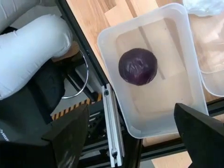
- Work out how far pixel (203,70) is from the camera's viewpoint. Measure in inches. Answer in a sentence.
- From where the picture was taken, pixel (203,70) is about 10.1 in away.
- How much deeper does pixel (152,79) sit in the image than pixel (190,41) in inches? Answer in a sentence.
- The range offset of pixel (152,79) beyond pixel (190,41) is 1.9 in.
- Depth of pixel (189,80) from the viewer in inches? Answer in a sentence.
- The camera sees pixel (189,80) at a depth of 10.4 in.
